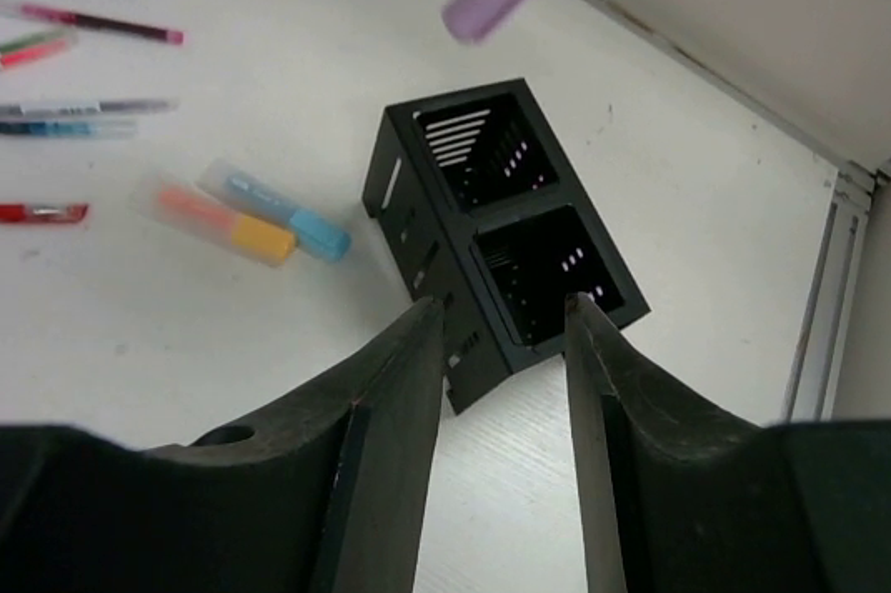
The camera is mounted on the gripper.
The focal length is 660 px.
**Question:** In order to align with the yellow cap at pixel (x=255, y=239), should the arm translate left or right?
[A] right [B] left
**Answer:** B

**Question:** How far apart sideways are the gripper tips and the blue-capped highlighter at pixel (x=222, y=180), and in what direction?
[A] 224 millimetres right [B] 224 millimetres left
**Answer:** B

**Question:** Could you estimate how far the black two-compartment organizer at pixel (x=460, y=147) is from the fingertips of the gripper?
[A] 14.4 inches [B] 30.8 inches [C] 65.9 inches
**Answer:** A

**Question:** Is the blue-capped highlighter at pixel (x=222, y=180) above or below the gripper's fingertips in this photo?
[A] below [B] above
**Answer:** B

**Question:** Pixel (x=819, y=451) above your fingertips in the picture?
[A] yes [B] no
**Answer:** B

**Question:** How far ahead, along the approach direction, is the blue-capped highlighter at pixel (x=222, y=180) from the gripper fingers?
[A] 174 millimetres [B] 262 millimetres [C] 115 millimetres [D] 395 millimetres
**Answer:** B

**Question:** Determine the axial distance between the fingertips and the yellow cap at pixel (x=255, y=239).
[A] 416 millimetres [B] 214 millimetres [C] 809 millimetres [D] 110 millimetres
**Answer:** B

